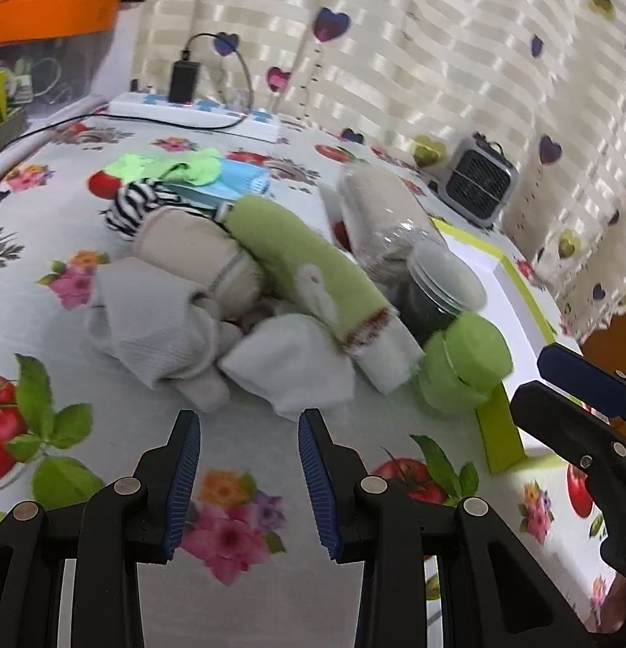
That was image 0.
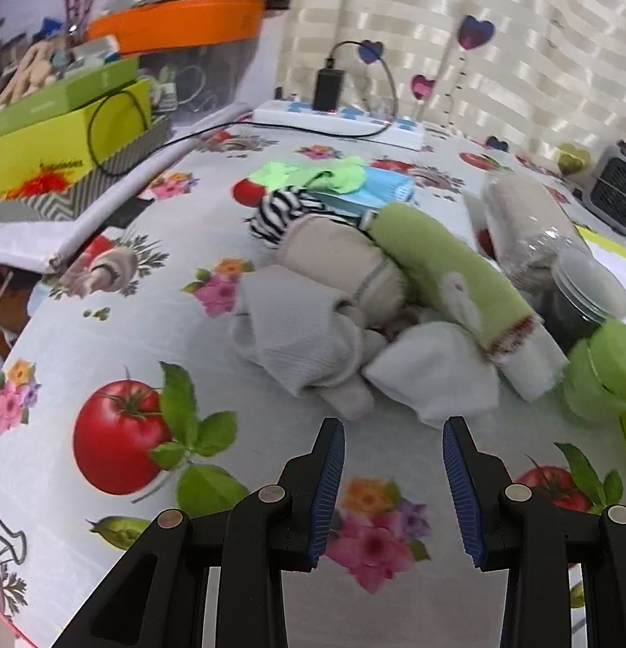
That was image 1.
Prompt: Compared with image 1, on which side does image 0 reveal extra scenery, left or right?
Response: right

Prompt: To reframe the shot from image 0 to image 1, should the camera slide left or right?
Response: left

